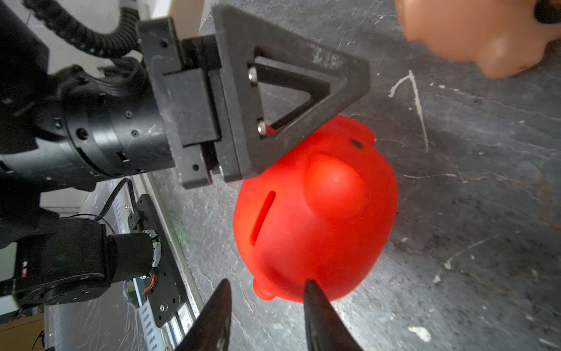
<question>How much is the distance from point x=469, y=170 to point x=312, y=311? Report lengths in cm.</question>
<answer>15.7 centimetres</answer>
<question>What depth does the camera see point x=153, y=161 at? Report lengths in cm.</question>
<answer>11.1 centimetres</answer>
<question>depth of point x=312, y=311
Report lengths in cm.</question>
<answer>7.0 centimetres</answer>
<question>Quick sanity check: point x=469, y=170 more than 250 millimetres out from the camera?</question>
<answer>nope</answer>
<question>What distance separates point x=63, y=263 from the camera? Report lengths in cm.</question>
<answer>21.9 centimetres</answer>
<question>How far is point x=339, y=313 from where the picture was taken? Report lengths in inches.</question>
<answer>6.8 inches</answer>
